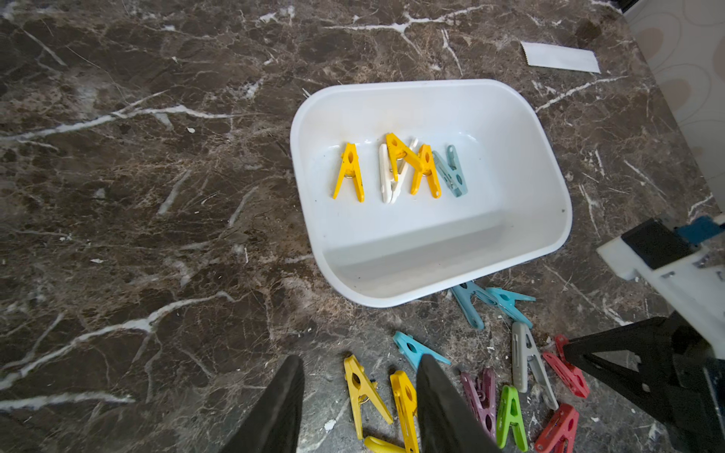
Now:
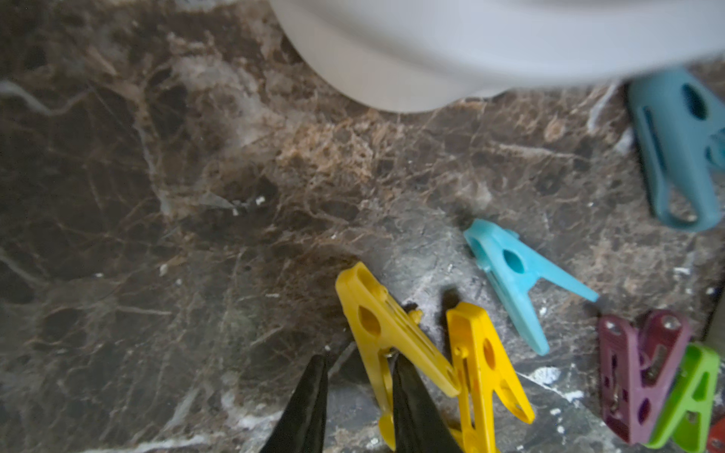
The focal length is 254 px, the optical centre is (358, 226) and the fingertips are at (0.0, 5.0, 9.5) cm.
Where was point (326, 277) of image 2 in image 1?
[335, 363]
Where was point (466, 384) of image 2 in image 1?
[400, 410]
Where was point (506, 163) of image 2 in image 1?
[405, 306]
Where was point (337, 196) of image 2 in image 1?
[340, 325]
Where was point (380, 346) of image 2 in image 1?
[359, 394]
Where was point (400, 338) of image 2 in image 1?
[368, 390]
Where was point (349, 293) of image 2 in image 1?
[349, 367]
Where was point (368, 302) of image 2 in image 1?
[356, 371]
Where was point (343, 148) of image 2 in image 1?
[342, 305]
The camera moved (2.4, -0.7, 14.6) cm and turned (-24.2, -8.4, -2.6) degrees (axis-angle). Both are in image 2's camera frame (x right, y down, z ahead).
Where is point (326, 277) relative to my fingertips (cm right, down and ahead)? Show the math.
Match in image 1: (335, 363)
Lens distortion: small
Corrected for the turn = (335, 363) rotated by (24.2, 8.4, 2.6) degrees = (370, 244)
Shift in x = 370 - 326 = 44 px
Pixels from centre = 370 - 358 = 12 px
Depth = (focal length * move right - pixels from centre * move ahead) / shift = (254 * 2.4 - 12 * 14.6) / 44 = (609.6 - 175.2) / 44 = 434.4 / 44 = 9.9 cm
Right of the camera ≈ -1.3 cm
Down from the camera ≈ 1.8 cm
From the fingertips = (right, down, depth) - fingertips = (-1.3, 1.8, 9.9) - (0.0, 5.0, 9.5) = (-1.3, -3.2, 0.4) cm
Between the fingers? no
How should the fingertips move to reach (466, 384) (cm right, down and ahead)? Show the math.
Match in image 1: (400, 410)
Lens distortion: small
Corrected for the turn = (400, 410) rotated by (24.2, 8.4, 2.6) degrees = (424, 284)
Shift in y = 284 - 384 = -100 px
Pixels from centre = 284 - 226 = 58 px
Depth = (focal length * move down - pixels from centre * move ahead) / shift = (254 * (-0.7) - 58 * 14.6) / (-100) = (-177.8 - 846.8) / (-100) = -1024.6 / (-100) = 10.2 cm
Right of the camera ≈ 4.3 cm
Down from the camera ≈ 5.9 cm
From the fingertips = (right, down, depth) - fingertips = (4.3, 5.9, 10.2) - (0.0, 5.0, 9.5) = (4.3, 0.9, 0.7) cm
Between the fingers? maybe
